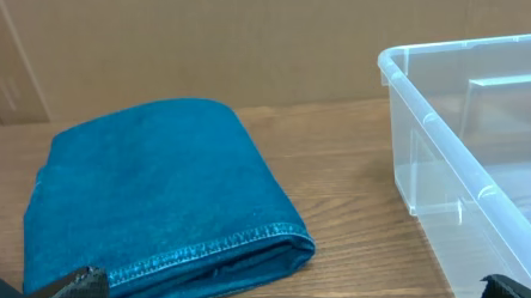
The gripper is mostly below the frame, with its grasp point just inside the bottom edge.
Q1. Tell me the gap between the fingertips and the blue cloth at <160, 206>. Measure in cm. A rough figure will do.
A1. 25 cm.

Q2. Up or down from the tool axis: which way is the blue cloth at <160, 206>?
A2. Down.

